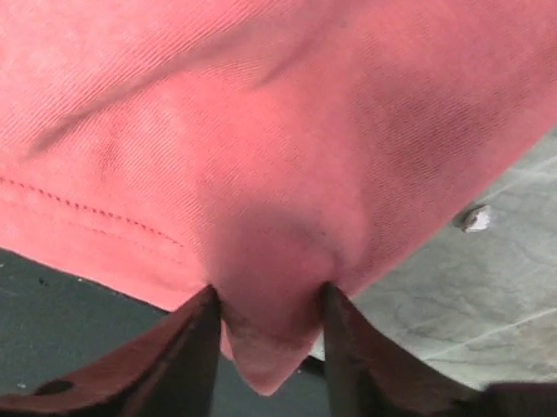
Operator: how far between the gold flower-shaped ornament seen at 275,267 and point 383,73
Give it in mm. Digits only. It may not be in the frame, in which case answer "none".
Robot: none
